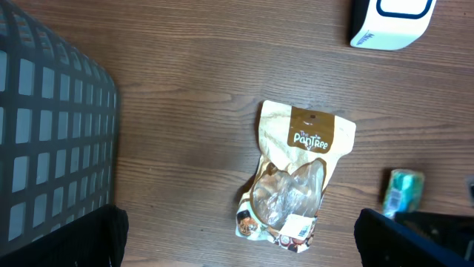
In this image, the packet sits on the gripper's right.
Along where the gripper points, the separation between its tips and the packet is 22.0 centimetres.
